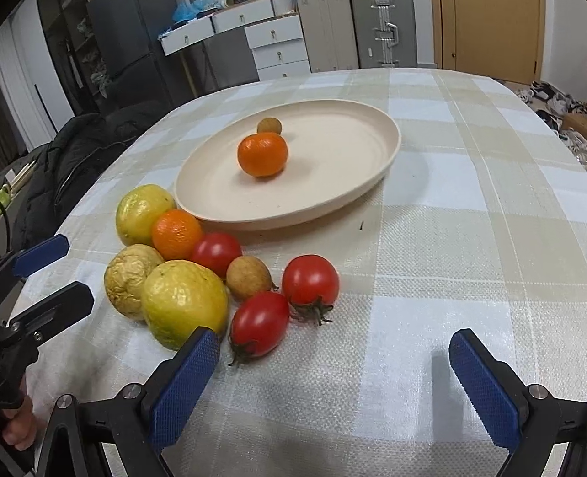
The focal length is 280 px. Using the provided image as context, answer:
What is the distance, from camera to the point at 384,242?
173mm

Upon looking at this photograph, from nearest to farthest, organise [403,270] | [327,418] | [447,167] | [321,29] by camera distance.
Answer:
[327,418]
[403,270]
[447,167]
[321,29]

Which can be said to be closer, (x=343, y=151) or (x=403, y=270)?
(x=403, y=270)

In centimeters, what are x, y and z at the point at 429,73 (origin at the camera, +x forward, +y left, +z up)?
(41.0, -23.7, 31.2)

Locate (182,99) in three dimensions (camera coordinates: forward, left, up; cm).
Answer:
(233.2, 111.5, 133.7)

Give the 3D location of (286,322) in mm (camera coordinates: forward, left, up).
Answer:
(139, 4, -42)

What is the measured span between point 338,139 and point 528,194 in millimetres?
187

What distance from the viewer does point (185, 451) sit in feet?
0.363

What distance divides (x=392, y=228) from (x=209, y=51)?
3117 mm

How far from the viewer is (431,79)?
1.265 ft

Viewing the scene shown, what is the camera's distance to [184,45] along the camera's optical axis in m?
1.760

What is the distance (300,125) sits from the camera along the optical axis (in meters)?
0.307

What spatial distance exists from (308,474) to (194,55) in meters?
3.179

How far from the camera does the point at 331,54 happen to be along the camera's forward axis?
1725mm

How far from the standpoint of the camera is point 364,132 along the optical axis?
0.261m

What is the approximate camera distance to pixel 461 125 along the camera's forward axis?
0.846 ft

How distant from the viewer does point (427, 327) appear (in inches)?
5.03

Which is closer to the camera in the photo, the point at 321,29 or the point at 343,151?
the point at 343,151

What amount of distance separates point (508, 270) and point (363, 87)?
0.364 m

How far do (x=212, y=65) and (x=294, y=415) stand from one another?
320.6 centimetres

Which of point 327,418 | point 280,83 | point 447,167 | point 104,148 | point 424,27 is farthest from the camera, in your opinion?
point 424,27

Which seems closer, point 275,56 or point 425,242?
point 425,242
